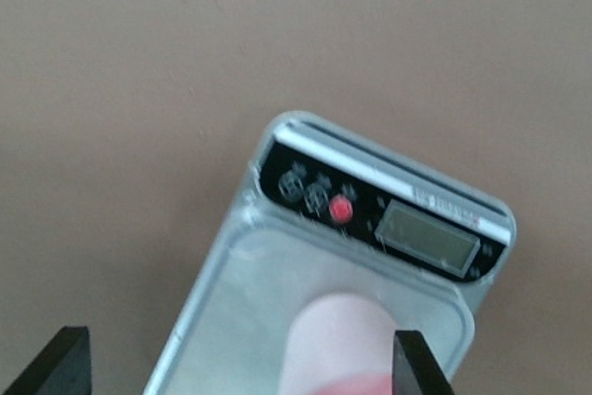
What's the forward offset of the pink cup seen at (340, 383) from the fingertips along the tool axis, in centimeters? Still 4.6 centimetres.
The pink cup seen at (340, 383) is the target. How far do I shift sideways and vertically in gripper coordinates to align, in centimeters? The sideways and vertical offset from the gripper's axis to the pink cup seen at (340, 383) is 3.5 centimetres right and 3.8 centimetres down.
